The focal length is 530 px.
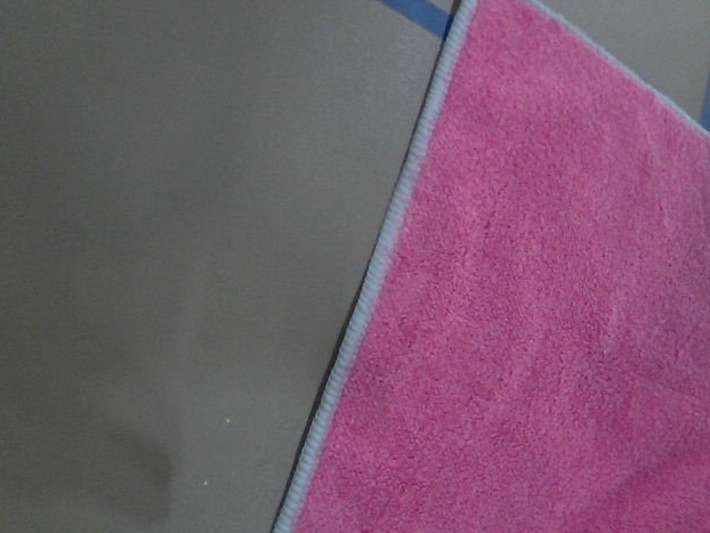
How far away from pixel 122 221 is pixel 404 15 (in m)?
0.12

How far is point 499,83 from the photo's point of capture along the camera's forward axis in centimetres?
20.5

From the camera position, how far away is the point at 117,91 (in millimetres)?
153

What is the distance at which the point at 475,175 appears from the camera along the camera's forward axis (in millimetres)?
201

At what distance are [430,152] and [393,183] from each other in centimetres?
1.9

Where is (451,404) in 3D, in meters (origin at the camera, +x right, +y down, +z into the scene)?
(0.036, 0.052, 0.200)

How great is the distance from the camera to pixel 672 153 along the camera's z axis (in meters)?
0.25

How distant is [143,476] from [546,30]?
0.22 m

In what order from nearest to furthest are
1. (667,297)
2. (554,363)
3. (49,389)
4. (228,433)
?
1. (49,389)
2. (228,433)
3. (554,363)
4. (667,297)

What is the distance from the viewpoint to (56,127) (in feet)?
0.48

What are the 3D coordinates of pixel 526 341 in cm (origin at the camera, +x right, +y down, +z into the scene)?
(6.9, 3.0, 21.3)

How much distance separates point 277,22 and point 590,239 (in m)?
0.15

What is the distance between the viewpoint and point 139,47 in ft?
0.51

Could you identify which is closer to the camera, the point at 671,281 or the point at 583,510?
the point at 583,510

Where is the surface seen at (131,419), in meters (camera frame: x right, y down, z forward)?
(-0.066, 0.046, 0.157)

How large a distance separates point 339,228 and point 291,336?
0.131 feet

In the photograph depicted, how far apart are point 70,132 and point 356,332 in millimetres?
107

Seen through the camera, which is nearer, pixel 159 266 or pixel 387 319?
pixel 159 266

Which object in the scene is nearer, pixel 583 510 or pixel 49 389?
pixel 49 389

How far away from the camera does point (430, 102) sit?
0.638ft

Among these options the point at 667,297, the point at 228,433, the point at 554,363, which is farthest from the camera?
the point at 667,297

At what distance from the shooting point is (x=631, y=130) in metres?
0.24

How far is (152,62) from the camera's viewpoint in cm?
15.6
